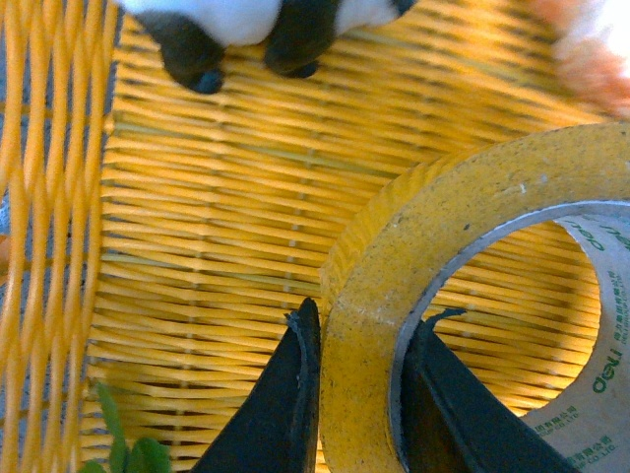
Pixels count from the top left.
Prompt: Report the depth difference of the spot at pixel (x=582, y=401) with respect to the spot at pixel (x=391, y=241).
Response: Seen from the camera, the spot at pixel (x=582, y=401) lies further off than the spot at pixel (x=391, y=241) by about 49 millimeters.

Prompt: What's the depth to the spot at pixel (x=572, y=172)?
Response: The depth of the spot at pixel (x=572, y=172) is 76 millimeters.

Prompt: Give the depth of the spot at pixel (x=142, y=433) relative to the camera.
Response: Relative to the camera, the spot at pixel (x=142, y=433) sits at a depth of 139 millimeters.

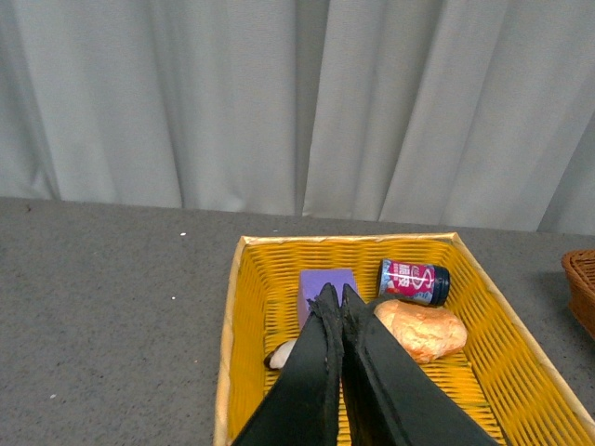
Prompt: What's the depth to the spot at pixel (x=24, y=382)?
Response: The depth of the spot at pixel (x=24, y=382) is 361 millimeters.

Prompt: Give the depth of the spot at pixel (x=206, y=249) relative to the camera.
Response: Relative to the camera, the spot at pixel (x=206, y=249) sits at a depth of 536 millimeters.

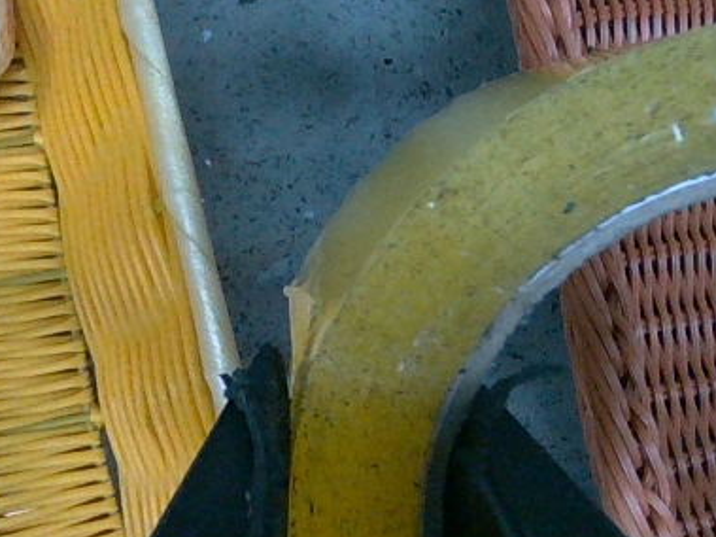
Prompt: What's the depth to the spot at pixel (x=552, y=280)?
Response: The depth of the spot at pixel (x=552, y=280) is 80 millimeters.

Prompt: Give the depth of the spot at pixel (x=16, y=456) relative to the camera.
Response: Relative to the camera, the spot at pixel (x=16, y=456) sits at a depth of 219 millimeters.

